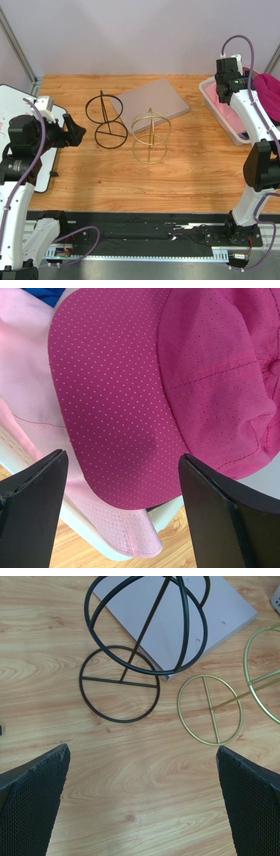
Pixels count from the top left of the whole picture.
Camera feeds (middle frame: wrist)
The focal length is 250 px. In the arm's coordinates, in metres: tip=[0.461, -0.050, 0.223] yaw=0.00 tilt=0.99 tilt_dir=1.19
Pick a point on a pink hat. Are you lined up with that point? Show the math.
Pink hat: at (13, 364)
Where the gripper would land, going straight down: (112, 453)
Offset right in the image ~ -0.056 m
Offset up in the image ~ 0.061 m
Image right, in the arm's axes = (cos(yaw), sin(yaw)) = (cos(0.00), sin(0.00)) = (1.000, 0.000)
Image up, in the arm's axes = (-sin(yaw), cos(yaw)) = (0.000, 1.000)
Move = offset right * image right + offset up * image up = -0.056 * (1.000, 0.000) + 0.061 * (0.000, 1.000) = (-0.056, 0.061) m
Target = tip + move = (0.461, -0.050) + (-0.056, 0.061) = (0.405, 0.011) m
Length of the move = sqrt((-0.056)**2 + 0.061**2) = 0.083 m
Lined up (within 0.02 m)? 0.083 >= 0.02, so no
